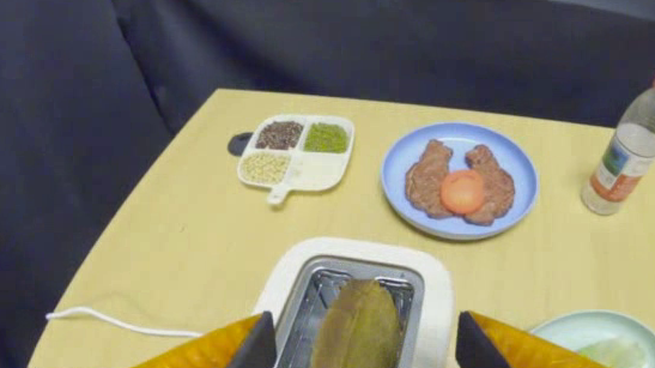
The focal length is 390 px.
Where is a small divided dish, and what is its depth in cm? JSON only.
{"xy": [283, 166], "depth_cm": 51.7}
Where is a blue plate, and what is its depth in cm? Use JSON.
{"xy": [459, 136], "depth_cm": 56.8}
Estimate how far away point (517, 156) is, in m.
0.526
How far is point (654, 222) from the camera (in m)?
0.437
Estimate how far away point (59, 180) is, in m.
0.606
